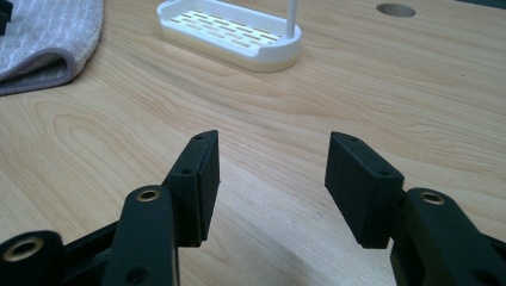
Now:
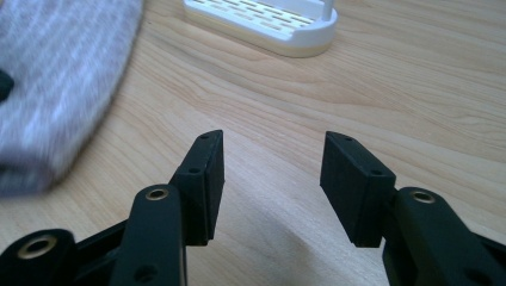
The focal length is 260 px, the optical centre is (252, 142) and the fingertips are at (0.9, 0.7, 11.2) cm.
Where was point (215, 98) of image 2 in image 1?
[183, 112]
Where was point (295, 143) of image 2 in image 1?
[255, 153]
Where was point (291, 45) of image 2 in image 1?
[259, 61]
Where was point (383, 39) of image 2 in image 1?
[347, 54]
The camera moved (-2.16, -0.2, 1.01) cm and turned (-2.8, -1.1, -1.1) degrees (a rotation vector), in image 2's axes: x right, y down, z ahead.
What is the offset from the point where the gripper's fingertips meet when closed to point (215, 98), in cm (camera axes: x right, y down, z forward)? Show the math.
Match in image 1: (183, 112)
Lens distortion: small
Without the rotation = (183, 112) rotated by (2.8, 1.1, 1.1) degrees = (189, 98)
Disparity in x = 189 − 215 = -26 px
Pixels from centre = 189 − 252 = -63 px
Depth = (focal length × move right − pixels from centre × move ahead) / disparity = (260 × (-2.16) − (-63) × 1.01) / (-26) = (-561.6 − (-63.63)) / (-26) = -497.97 / (-26) = 19.2 cm
Right of the camera = (x − centre x) × depth / focal length = (215 − 252) × 19.2 / 260 = -2.7 cm
Down from the camera = (y − centre y) × depth / focal length = (98 − 142) × 19.2 / 260 = -3.2 cm
From the fingertips = (right, down, depth) − fingertips = (-2.7, -3.2, 19.2) − (0.9, 0.7, 11.2) = (-3.6, -3.9, 8.0) cm
Between the fingers? no
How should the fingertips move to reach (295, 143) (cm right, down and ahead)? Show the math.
Match in image 1: (255, 153)
Lens distortion: small
Without the rotation = (255, 153) rotated by (2.8, 1.1, 1.1) degrees = (260, 140)
Disparity in x = 260 − 295 = -35 px
Pixels from centre = 260 − 252 = 8 px
Depth = (focal length × move right − pixels from centre × move ahead) / disparity = (260 × (-2.16) − 8 × 1.01) / (-35) = (-561.6 − 8.08) / (-35) = -569.68 / (-35) = 16.3 cm
Right of the camera = (x − centre x) × depth / focal length = (295 − 252) × 16.3 / 260 = 2.7 cm
Down from the camera = (y − centre y) × depth / focal length = (143 − 142) × 16.3 / 260 = 0.1 cm
From the fingertips = (right, down, depth) − fingertips = (2.7, 0.1, 16.3) − (0.9, 0.7, 11.2) = (1.8, -0.6, 5.1) cm
Between the fingers? no
